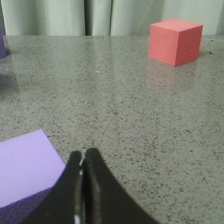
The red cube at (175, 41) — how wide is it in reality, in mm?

Around 85mm

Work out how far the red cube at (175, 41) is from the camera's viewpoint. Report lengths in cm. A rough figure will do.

Around 44cm

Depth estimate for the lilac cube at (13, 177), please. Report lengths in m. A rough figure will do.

Around 0.17m

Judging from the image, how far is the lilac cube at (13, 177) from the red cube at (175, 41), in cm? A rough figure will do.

Around 36cm

